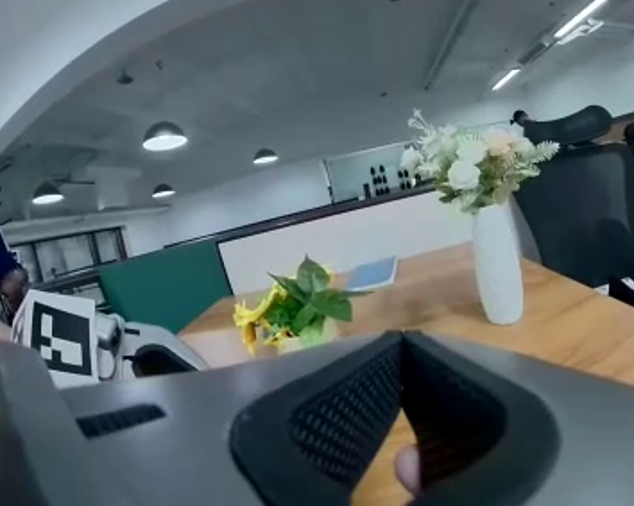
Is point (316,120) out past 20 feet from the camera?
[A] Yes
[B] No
B
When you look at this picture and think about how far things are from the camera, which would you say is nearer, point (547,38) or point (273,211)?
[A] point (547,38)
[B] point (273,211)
A
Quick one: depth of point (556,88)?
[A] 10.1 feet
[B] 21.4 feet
A
